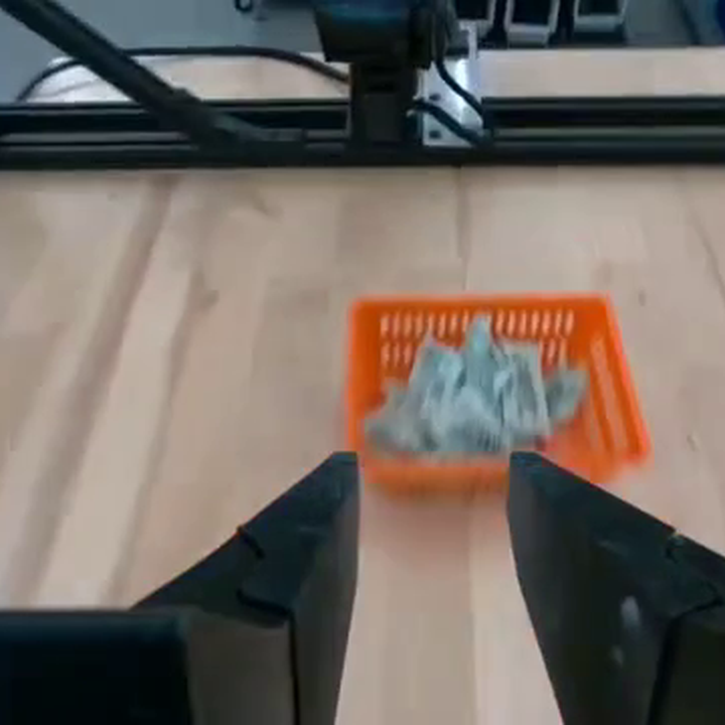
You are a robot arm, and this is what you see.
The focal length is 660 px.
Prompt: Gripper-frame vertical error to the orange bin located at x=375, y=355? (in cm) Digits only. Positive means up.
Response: -8.0

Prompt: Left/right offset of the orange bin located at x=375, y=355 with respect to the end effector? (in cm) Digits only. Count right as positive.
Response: -0.8

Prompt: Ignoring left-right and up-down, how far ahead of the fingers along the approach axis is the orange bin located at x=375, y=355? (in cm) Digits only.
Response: 28.5

